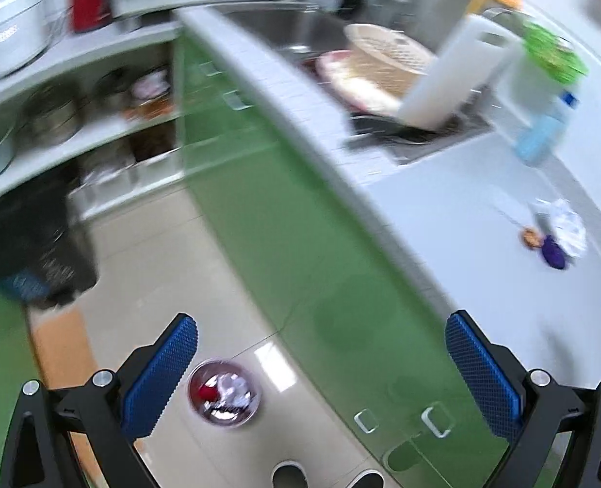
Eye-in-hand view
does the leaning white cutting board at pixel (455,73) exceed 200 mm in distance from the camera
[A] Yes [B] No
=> [A]
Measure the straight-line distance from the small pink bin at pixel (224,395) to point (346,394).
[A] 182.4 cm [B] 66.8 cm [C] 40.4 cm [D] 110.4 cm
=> [C]
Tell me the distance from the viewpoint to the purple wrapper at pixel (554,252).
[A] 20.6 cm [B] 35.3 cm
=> [B]
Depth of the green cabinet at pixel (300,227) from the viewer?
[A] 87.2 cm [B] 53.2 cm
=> [B]
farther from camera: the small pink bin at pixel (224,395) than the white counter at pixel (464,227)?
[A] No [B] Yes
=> [B]
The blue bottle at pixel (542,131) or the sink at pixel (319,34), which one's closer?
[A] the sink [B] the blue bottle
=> [B]
